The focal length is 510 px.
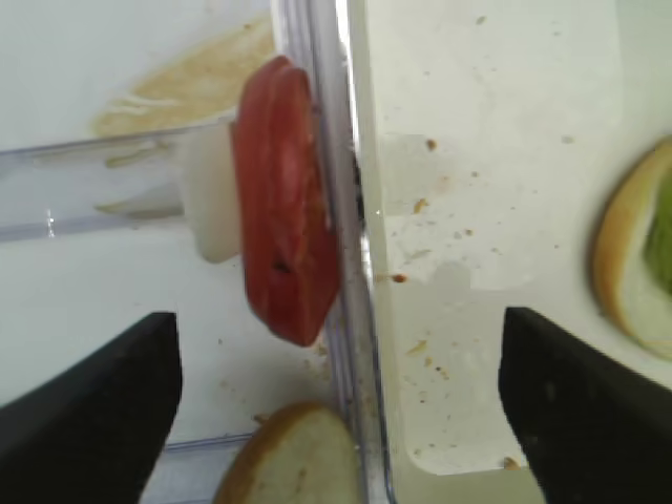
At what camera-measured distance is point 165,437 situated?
0.11 meters

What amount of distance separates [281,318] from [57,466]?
0.09 metres

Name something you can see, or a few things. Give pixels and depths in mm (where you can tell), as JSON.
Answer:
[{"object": "glossy red tomato slice", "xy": [284, 247], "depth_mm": 147}, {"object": "clear plastic rail", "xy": [95, 194]}]

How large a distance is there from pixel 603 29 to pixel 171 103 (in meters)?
0.16

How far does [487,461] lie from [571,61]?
174 millimetres

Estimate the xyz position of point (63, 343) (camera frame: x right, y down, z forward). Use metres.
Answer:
(-0.115, 0.049, 0.218)

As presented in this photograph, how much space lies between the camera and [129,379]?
95 millimetres

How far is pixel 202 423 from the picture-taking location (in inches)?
9.04

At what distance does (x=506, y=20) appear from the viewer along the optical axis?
0.18m

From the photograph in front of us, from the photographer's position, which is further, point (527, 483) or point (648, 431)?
point (527, 483)

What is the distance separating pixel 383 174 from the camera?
0.20 metres

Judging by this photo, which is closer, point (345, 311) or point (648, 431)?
point (648, 431)

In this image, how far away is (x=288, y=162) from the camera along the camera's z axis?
138 millimetres

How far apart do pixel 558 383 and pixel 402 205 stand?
4.55 inches

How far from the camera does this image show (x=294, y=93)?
14.5cm

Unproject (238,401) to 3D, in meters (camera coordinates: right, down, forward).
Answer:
(-0.043, 0.076, 0.227)

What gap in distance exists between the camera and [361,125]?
193 millimetres

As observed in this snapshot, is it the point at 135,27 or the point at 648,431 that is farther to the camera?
the point at 135,27
